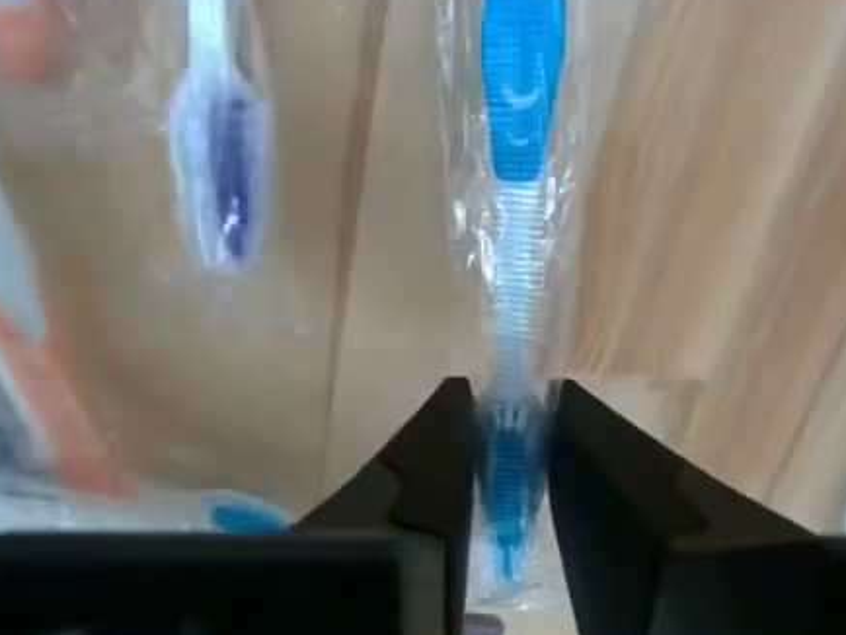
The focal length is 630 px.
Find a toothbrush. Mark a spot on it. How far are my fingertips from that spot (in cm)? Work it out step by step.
Where the fingertips would meet: pixel (512, 404), depth: about 10.9 cm
Toothbrush: pixel (219, 110), depth: about 10.4 cm
Forward = object depth - fingertip depth = 10.4 - 10.9 = -0.5 cm
Right of the fingertips: about -4.9 cm
Down from the fingertips: about -4.9 cm
Straight-line distance = sqrt(forward^2 + right^2 + down^2) = sqrt((-0.5)^2 + (-4.9)^2 + (-4.9)^2) = 6.9 cm
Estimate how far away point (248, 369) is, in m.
0.125
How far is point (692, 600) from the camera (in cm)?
5.3
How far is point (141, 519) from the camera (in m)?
0.128
